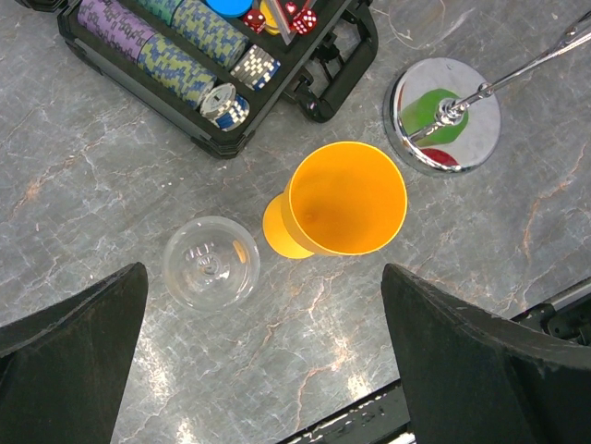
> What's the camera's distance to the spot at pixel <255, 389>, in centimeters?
I'd estimate 40.6 centimeters.
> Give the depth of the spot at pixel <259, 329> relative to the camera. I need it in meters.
0.415 meters from the camera.
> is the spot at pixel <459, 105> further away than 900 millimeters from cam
No
